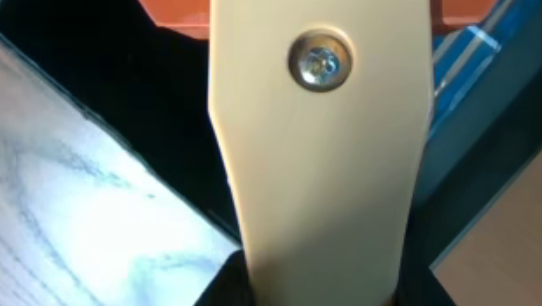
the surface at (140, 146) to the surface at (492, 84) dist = 16.7 cm
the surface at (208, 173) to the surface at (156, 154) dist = 3.6 cm
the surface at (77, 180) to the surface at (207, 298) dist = 25.8 cm
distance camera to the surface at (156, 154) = 23.9 cm
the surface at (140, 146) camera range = 23.3 cm
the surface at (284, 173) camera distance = 7.8 cm
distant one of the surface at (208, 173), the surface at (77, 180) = The surface at (77, 180)
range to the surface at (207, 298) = 7.9 cm
